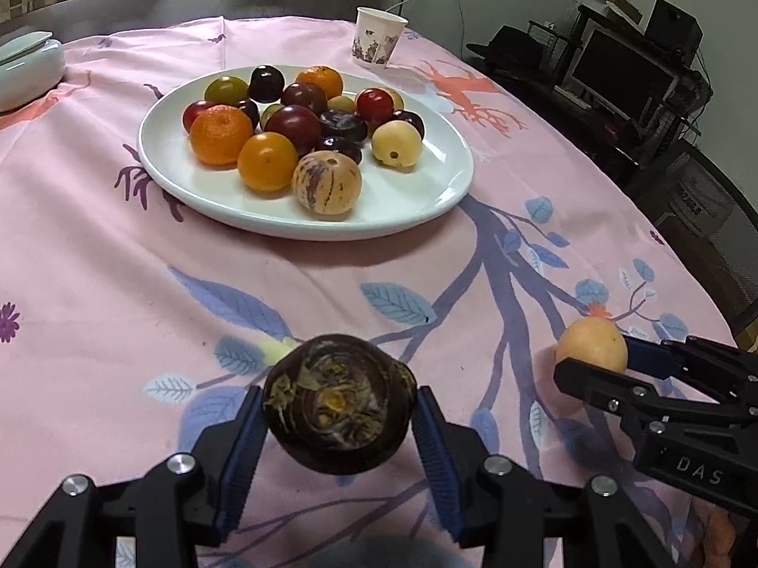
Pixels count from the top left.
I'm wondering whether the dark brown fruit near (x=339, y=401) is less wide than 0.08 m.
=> yes
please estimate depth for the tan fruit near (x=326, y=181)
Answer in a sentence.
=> The distance between the lens and the tan fruit near (x=326, y=181) is 0.203 m.
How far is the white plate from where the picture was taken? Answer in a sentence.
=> The white plate sits 0.252 m from the camera.
